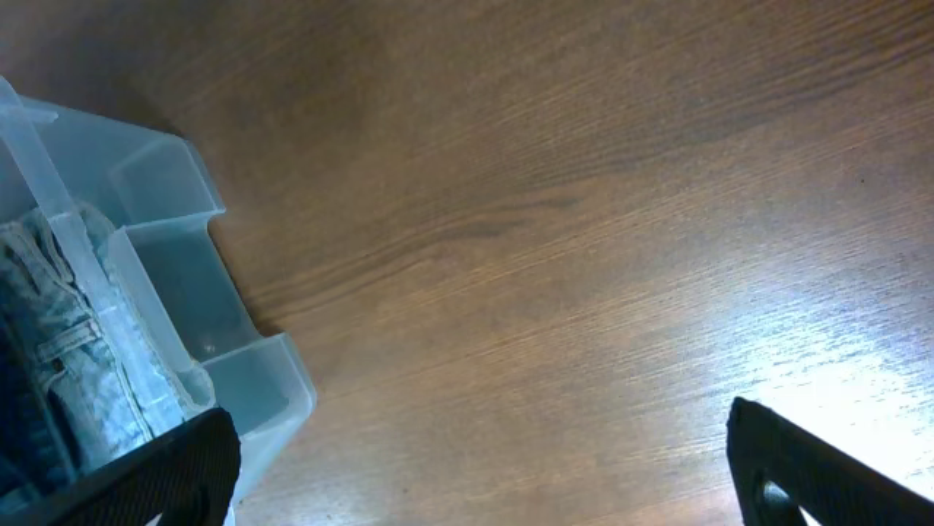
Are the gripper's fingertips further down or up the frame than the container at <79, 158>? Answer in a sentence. The gripper's fingertips are further down in the frame.
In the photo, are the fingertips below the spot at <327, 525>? No.
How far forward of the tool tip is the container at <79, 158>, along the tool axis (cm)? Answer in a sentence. Measured along the approach axis, the fingertips are short of the container at <79, 158> by 22.6 cm.
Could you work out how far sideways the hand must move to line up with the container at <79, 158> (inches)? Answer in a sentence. The horizontal offset in the image from the tool tip to the container at <79, 158> is 9.7 in to the left.
